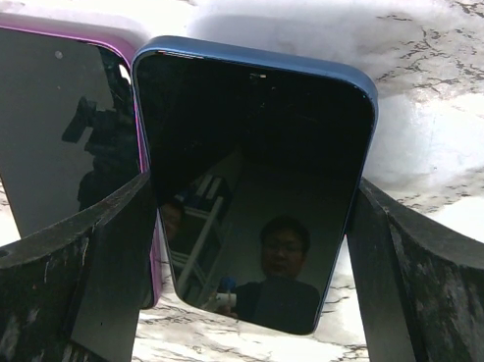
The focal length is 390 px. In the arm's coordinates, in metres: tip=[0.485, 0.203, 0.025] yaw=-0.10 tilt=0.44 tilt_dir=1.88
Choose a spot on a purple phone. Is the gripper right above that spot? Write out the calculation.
Purple phone: pixel (50, 81)
Spot straight below the gripper: (251, 179)
Offset right in the image ≈ -0.073 m
Offset up in the image ≈ 0.038 m
Image right, in the arm's axes = (cos(yaw), sin(yaw)) = (cos(-0.10), sin(-0.10)) = (0.995, -0.100)
Image up, in the arm's axes = (-sin(yaw), cos(yaw)) = (0.100, 0.995)
Move = offset right * image right + offset up * image up = -0.073 * (0.995, -0.100) + 0.038 * (0.100, 0.995) = (-0.069, 0.045) m
New position = tip + move = (0.485, 0.203) + (-0.069, 0.045) = (0.416, 0.248) m
Distance to move = sqrt((-0.069)^2 + 0.045^2) = 0.082 m
Lined up (within 0.02 m)? 0.082 >= 0.02, so no
